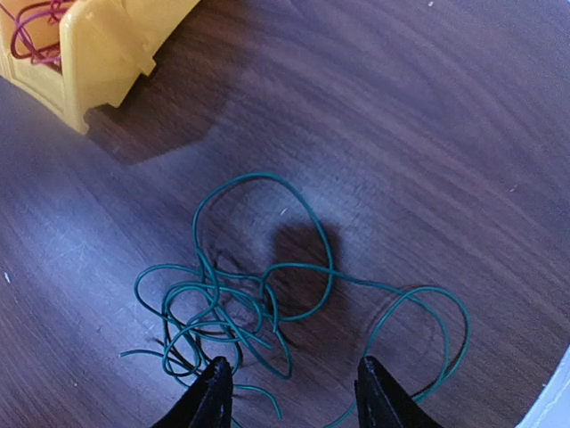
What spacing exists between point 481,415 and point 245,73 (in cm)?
25.9

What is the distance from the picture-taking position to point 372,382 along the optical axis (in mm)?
77

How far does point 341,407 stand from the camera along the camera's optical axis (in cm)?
14.2

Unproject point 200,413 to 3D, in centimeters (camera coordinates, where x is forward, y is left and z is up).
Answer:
(6.2, 2.2, -5.0)

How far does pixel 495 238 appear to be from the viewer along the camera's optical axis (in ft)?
0.483

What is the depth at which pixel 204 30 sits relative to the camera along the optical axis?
17.1cm

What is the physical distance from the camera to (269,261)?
0.501ft

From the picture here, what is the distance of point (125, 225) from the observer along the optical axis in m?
0.159

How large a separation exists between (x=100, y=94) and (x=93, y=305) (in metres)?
0.127

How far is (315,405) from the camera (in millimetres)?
143

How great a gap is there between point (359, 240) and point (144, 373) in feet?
0.483

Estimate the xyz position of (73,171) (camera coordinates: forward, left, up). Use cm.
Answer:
(16.6, 14.4, 2.7)

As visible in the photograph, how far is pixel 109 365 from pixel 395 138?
22.0 centimetres

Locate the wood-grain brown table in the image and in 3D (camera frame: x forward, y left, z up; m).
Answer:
[427,134], at (0.156, -0.079, 0.044)

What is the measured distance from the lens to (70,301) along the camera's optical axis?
0.156 m

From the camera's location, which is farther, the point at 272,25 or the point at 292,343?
the point at 272,25

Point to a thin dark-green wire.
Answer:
[216, 303]
